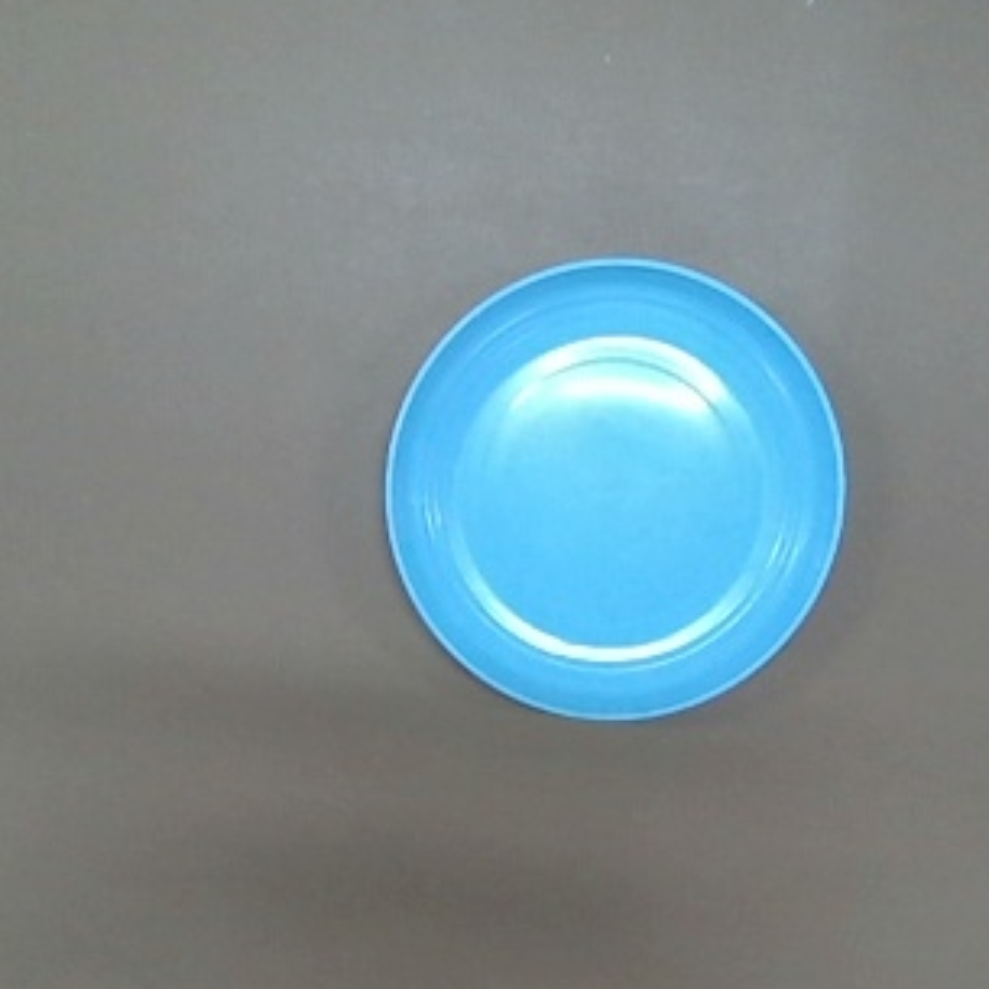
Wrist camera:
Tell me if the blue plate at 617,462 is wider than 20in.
No
